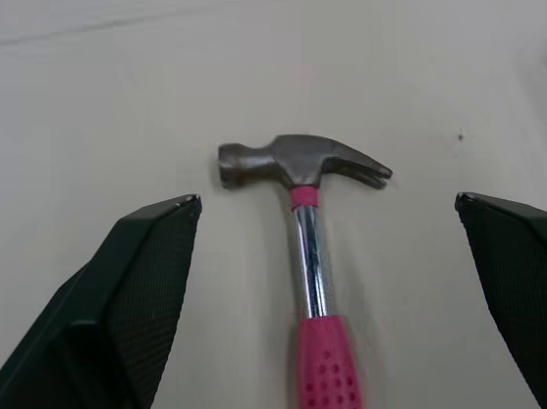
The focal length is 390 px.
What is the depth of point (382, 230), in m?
0.158
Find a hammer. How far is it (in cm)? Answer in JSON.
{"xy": [296, 161], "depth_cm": 16.4}
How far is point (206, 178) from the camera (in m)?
0.173
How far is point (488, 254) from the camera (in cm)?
8.7
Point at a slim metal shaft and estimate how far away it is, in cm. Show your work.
Position in the image: (315, 293)
Opposite edges: (305, 206), (317, 316)
Size in pixels = √((317 − 305)² + (316 − 206)²) = 111 px
Physical size ≈ 4.2 cm
Depth = focal length × physical size / size in pixels = 390 × 4.2 / 111 = 14.8 cm
